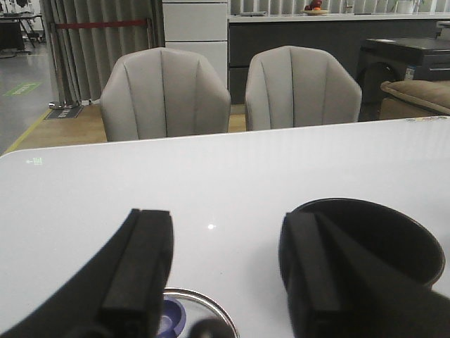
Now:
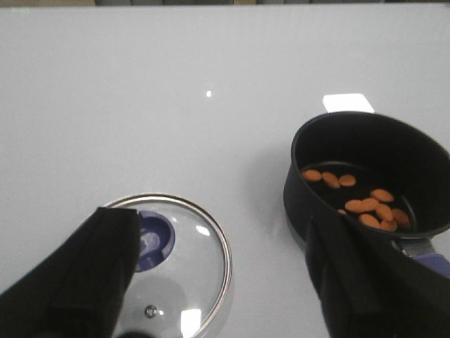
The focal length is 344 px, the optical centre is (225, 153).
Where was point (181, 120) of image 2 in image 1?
[188, 224]
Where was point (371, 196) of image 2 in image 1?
hidden
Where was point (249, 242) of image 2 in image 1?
[258, 328]
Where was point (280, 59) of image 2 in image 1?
[272, 171]
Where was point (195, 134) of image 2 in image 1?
[201, 236]
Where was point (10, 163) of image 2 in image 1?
[34, 271]
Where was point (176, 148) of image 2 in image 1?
[185, 249]
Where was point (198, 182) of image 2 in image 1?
[206, 276]
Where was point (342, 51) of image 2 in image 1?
[325, 162]
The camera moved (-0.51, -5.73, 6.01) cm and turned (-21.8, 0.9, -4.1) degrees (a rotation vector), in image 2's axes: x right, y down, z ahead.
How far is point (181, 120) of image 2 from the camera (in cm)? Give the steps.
In image 1: (188, 224)
Lens distortion: small
Corrected for the turn = (188, 224) rotated by (21.8, -0.9, 4.1) degrees = (182, 89)
Parallax in y = 89 - 120 = -31 px
Pixels from centre = 89 - 153 = -64 px
Depth = (focal length * move down - pixels from centre * move ahead) / parallax = (344 * (-5.73) - (-64) * 6.01) / (-31) = (-1971.12 - (-384.64)) / (-31) = -1586.48 / (-31) = 51.2 cm
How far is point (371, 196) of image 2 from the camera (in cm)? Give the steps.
In image 1: hidden, so can't triangulate
Depth by eye ~ 40.5 cm
